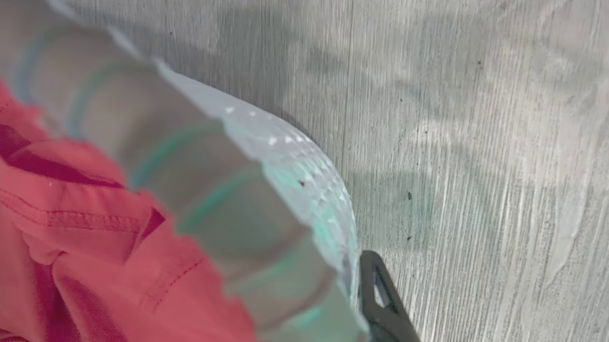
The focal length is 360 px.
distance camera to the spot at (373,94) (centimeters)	19.9
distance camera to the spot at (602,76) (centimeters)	16.6
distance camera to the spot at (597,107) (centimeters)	16.8
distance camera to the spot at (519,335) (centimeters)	19.4
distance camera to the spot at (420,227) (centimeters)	20.2
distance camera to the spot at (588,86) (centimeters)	16.8
